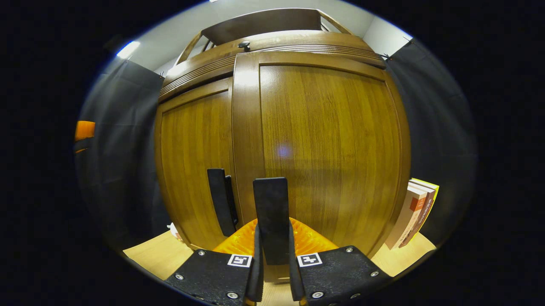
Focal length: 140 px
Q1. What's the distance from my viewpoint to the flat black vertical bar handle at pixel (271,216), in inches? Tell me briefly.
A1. 4.9 inches.

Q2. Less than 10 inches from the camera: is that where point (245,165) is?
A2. Yes

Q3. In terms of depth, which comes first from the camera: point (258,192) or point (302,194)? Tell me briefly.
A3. Point (258,192) is nearer.

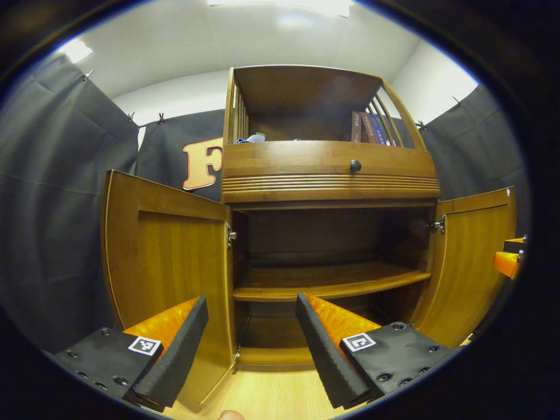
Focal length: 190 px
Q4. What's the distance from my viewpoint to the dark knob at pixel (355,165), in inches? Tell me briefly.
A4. 13.7 inches.

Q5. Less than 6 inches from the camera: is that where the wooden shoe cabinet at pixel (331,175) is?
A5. No

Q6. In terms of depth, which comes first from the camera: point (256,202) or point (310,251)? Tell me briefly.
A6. Point (256,202) is nearer.

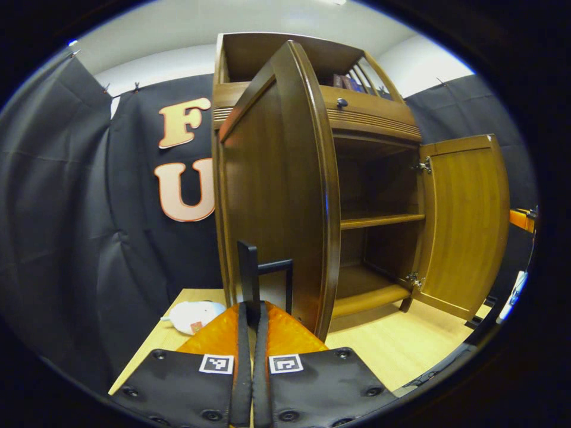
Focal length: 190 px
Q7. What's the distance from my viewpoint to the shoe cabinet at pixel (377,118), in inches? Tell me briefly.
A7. 14.7 inches.

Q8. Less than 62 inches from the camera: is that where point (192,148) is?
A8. Yes

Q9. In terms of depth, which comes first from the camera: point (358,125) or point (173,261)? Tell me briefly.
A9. Point (358,125) is nearer.

